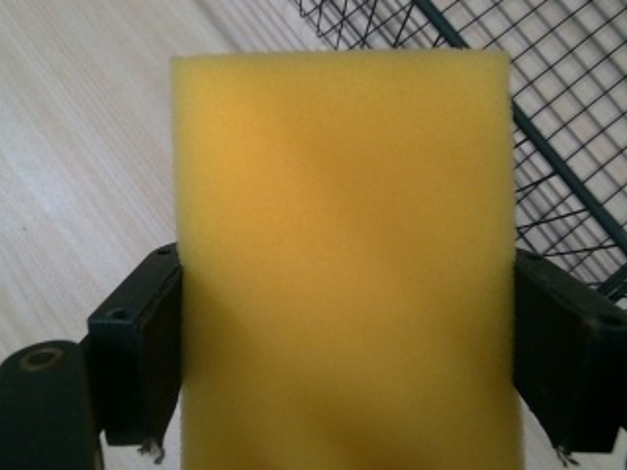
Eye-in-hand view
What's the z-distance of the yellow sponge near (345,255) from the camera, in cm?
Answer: Approximately 8.0 cm
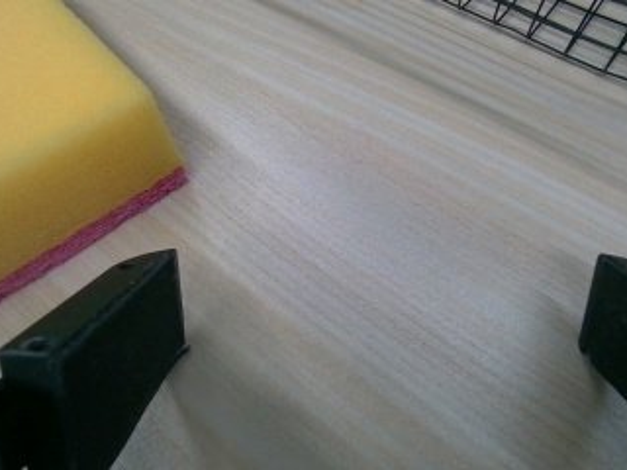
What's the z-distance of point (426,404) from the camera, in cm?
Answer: Approximately 9.0 cm
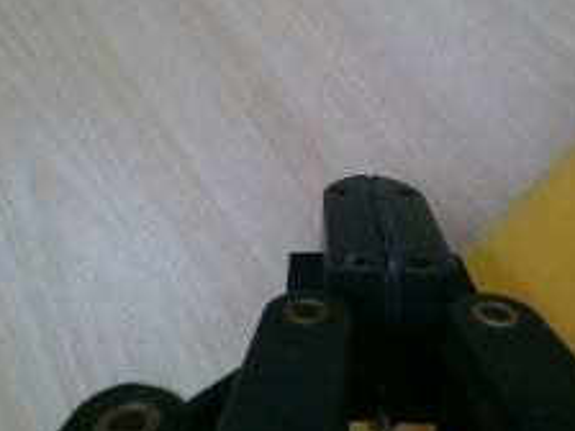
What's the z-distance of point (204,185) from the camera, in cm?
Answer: Approximately 14.7 cm
